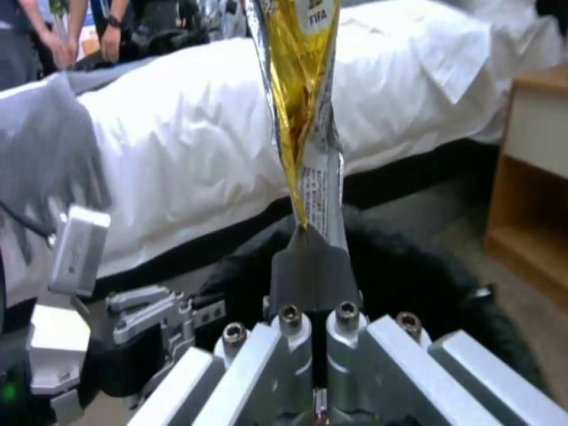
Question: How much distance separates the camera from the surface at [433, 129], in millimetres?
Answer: Around 779 millimetres.

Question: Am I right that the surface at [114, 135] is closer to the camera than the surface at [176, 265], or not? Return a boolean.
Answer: true

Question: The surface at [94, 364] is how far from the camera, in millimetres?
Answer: Estimated at 227 millimetres.

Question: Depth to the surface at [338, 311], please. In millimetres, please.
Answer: Approximately 98 millimetres.

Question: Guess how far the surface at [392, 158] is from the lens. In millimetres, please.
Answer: Roughly 791 millimetres.

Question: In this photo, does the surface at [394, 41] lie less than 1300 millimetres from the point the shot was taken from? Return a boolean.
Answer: true

